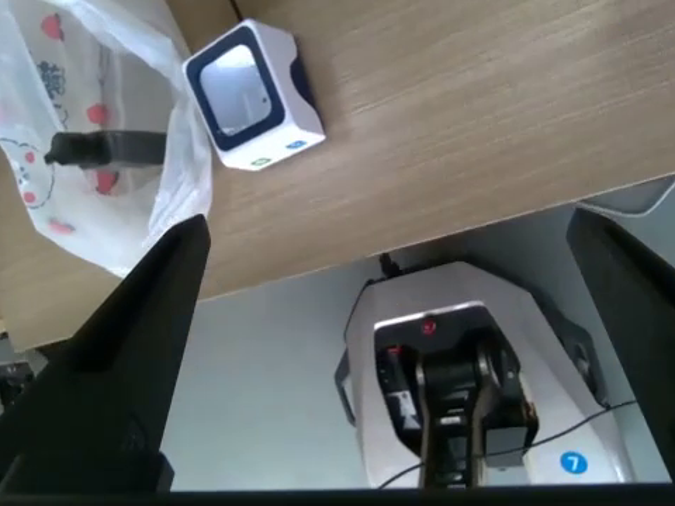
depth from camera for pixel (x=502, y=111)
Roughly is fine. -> 37 centimetres
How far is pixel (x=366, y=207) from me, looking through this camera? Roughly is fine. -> 44 centimetres
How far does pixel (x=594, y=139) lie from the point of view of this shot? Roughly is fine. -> 35 centimetres
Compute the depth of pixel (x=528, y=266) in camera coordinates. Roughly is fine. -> 113 centimetres
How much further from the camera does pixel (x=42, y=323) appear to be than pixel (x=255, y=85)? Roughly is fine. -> 30 centimetres
